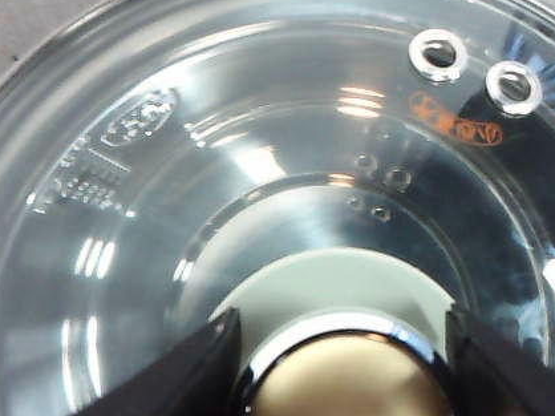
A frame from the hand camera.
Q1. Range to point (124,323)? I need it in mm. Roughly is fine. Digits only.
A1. 201

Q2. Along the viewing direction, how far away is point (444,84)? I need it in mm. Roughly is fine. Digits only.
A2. 176

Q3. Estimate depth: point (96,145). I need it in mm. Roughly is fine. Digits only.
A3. 179

